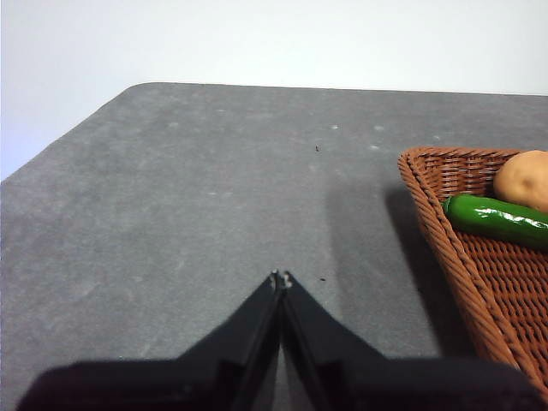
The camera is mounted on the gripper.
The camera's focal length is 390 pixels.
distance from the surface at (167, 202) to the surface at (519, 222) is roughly 322 mm
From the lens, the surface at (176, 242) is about 345 mm away.
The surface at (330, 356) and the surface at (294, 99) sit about 653 mm from each other.
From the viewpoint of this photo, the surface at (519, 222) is 319 mm away.
